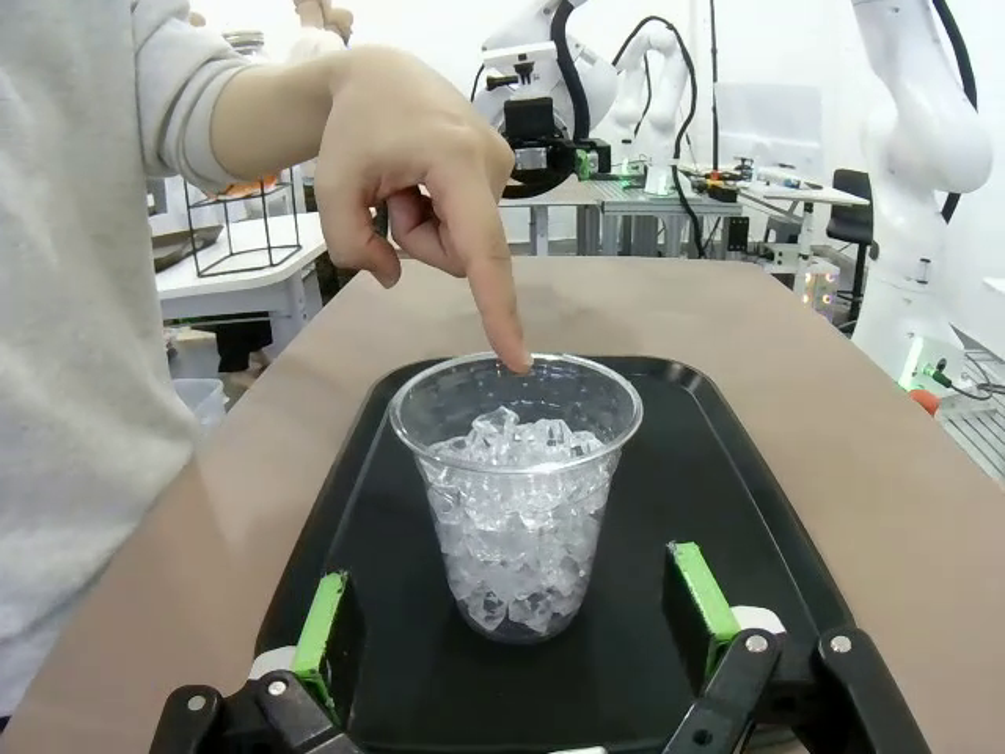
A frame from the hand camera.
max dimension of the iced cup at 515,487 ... 10.5 centimetres
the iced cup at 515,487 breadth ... 7.4 centimetres
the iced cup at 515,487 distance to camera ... 18.5 centimetres
